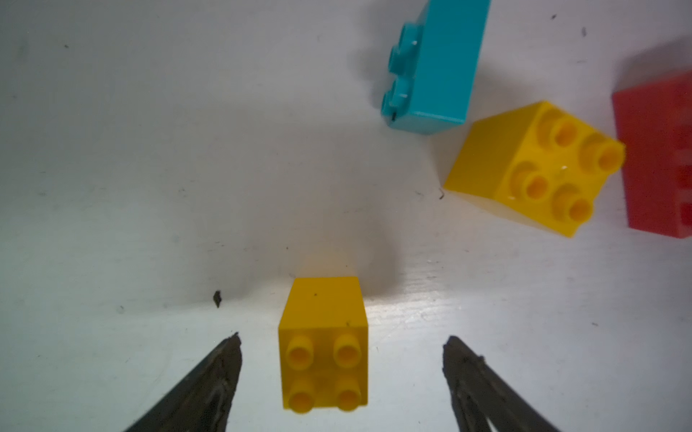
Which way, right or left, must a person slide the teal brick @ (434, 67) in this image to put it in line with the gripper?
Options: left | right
left
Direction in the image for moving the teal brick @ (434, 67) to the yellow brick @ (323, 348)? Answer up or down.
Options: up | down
down
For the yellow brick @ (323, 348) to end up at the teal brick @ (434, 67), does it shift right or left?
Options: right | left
right
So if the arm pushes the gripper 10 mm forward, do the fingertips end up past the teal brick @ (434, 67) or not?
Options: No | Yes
No
